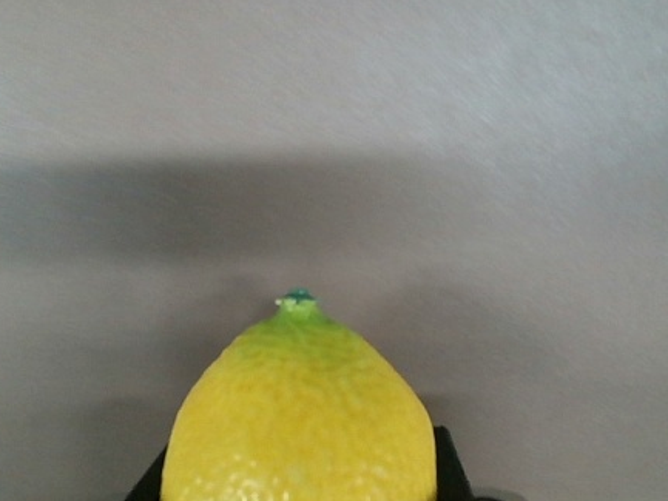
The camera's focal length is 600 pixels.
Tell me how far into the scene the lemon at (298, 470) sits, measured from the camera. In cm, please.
I'd say 10.5 centimetres.
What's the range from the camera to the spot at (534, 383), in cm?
It's about 17.9 centimetres away.
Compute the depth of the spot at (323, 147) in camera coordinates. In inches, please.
It's about 6.7 inches away.
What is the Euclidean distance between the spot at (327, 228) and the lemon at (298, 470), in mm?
Somewhere around 82 millimetres.
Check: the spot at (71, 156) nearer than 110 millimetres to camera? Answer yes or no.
no
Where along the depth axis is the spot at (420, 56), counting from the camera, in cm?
The spot at (420, 56) sits about 16.3 centimetres away.
